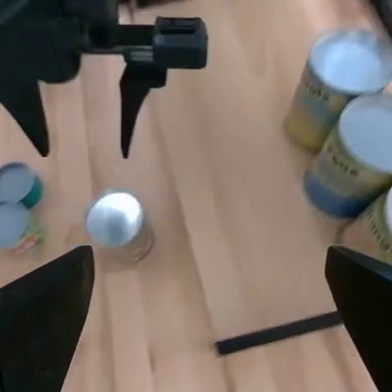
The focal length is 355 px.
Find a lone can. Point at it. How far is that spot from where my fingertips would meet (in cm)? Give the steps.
Where the fingertips would meet: at (216, 259), depth ≈ 10.9 cm
Lone can: at (119, 225), depth ≈ 39.4 cm
Ahead = object depth − fingertip depth = 39.4 − 10.9 = 28.5 cm
Right of the fingertips ≈ -8.0 cm
Down from the fingertips ≈ 1.2 cm
Straight-line distance = √(ahead² + right² + down²) = √(28.5² + (-8.0)² + 1.2²) = 29.6 cm
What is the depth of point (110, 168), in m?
0.525
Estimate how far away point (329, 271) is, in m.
0.107
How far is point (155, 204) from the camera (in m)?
0.500
